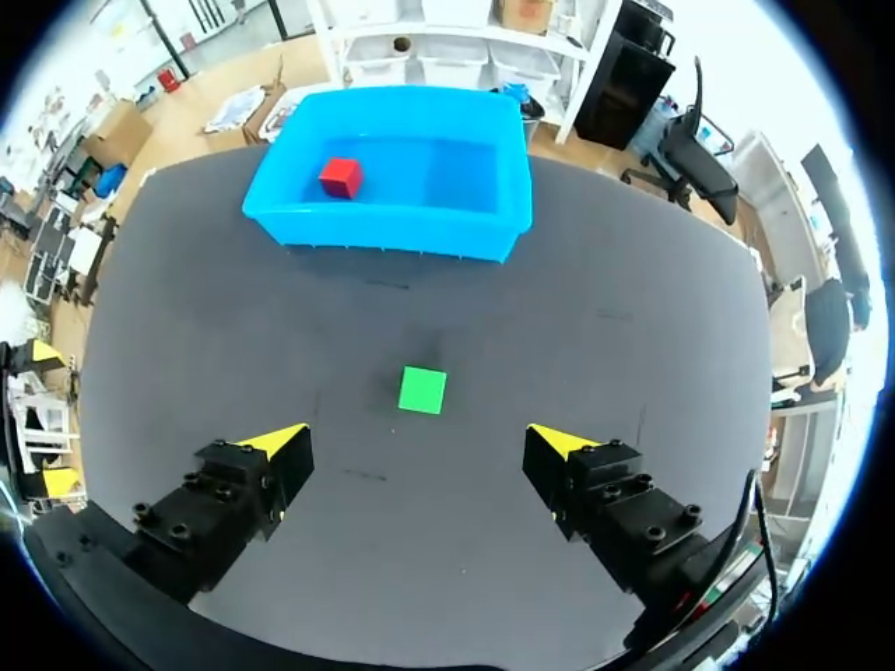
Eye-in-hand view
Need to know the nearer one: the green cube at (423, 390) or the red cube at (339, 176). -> green cube
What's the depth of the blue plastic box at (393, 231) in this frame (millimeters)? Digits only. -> 219
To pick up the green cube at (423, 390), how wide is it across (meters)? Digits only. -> 0.030
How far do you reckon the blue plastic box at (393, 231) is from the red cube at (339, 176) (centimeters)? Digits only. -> 8.8
